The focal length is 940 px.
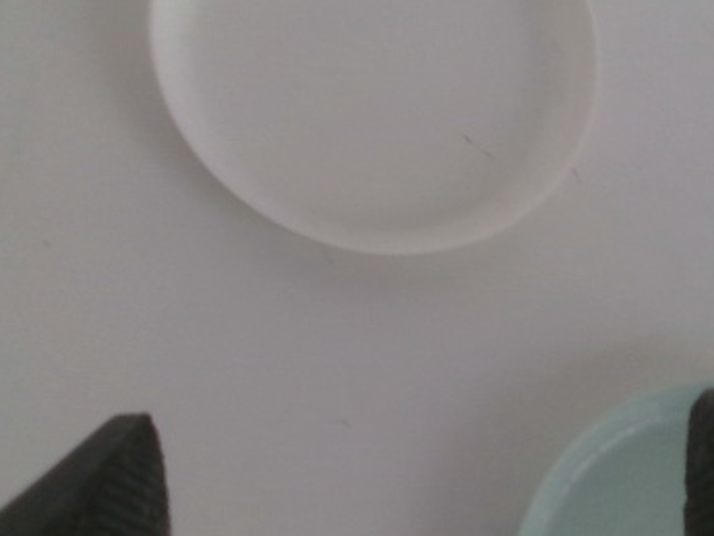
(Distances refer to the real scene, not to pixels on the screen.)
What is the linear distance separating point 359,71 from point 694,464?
315 mm

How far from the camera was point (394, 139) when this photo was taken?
399 mm

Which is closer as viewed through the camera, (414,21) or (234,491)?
(234,491)

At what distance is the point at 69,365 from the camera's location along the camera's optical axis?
0.353 meters

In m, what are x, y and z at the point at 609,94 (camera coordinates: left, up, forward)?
(-0.117, 0.081, 0.427)

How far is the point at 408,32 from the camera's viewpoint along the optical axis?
0.417 metres

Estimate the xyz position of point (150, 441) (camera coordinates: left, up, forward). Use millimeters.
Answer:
(24, -20, 111)

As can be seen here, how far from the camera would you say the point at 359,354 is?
37.0 cm

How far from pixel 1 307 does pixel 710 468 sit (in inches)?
11.88

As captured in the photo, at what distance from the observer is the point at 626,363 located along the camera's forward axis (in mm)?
382

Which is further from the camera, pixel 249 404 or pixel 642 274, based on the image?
pixel 642 274

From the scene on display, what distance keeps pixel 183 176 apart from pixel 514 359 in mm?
153

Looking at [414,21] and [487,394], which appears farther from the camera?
[414,21]

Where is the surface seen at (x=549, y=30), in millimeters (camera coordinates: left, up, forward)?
(-90, 112, 432)

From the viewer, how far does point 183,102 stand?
0.389m

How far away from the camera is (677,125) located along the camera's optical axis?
1.395 feet

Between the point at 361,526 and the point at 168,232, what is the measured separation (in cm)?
13.6

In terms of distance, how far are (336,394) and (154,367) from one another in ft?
0.227

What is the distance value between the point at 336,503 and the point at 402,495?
0.025m

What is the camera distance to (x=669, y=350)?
1.267ft

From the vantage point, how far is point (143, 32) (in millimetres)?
402
